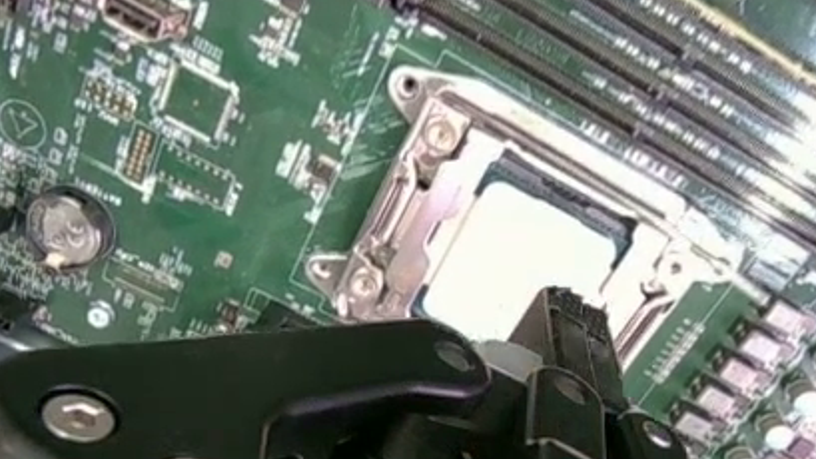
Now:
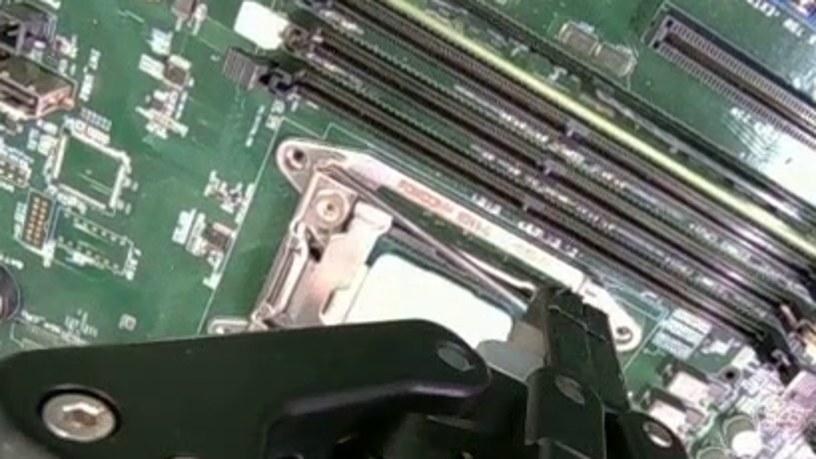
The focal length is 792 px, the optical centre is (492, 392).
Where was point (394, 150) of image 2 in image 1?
[508, 76]
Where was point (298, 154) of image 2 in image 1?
[409, 82]
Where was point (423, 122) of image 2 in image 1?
[538, 48]
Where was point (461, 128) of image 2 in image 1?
[577, 53]
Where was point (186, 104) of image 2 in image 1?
[300, 32]
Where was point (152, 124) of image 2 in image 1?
[264, 53]
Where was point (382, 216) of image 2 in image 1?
[494, 144]
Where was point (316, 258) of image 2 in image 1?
[423, 188]
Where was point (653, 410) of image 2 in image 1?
[748, 343]
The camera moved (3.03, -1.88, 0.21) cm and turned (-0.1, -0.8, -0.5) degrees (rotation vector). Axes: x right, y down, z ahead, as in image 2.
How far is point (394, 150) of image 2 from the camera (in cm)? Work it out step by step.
In image 1: (508, 76)
Lens distortion: small
With the camera's turn undone = (508, 76) rotated by (0.1, 0.8, 0.5) degrees = (522, 74)
Disparity in x = 522 - 394 = 128 px
Pixels from centre = 522 - 492 = 30 px
Depth = (focal length × move right - pixels from centre × move ahead) / disparity = (792 × 3.03 - 30 × 0.21) / 128 = (2399.76 - 6.3) / 128 = 2393.46 / 128 = 18.7 cm
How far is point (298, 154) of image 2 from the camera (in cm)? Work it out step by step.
In image 1: (409, 82)
Lens distortion: small
With the camera's turn undone = (409, 82) rotated by (0.1, 0.8, 0.5) degrees = (423, 80)
Disparity in x = 423 - 298 = 125 px
Pixels from centre = 423 - 492 = -69 px
Depth = (focal length × move right - pixels from centre × move ahead) / disparity = (792 × 3.03 - (-69) × 0.21) / 125 = (2399.76 - (-14.49)) / 125 = 2414.25 / 125 = 19.3 cm
